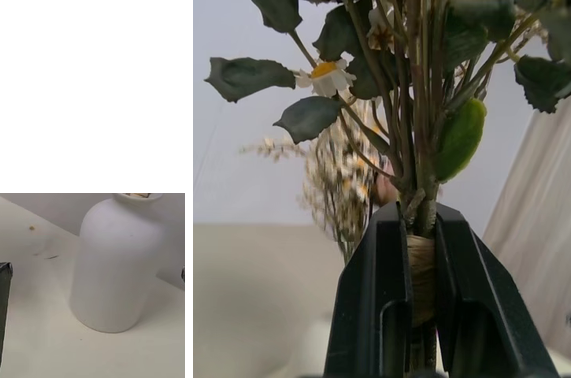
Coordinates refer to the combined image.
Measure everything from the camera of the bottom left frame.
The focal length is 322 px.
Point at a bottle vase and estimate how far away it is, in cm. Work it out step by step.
Position in the image: (115, 263)
Endpoints: (79, 240), (158, 269)
Span in pixels = sqrt((158 - 79)^2 + (269 - 240)^2) = 84 px
Real span: about 7.2 cm
Distance = focal length * real span / span in pixels = 322 * 7.2 / 84 = 27.6 cm
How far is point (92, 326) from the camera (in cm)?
30.8
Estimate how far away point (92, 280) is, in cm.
28.1
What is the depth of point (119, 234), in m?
0.254
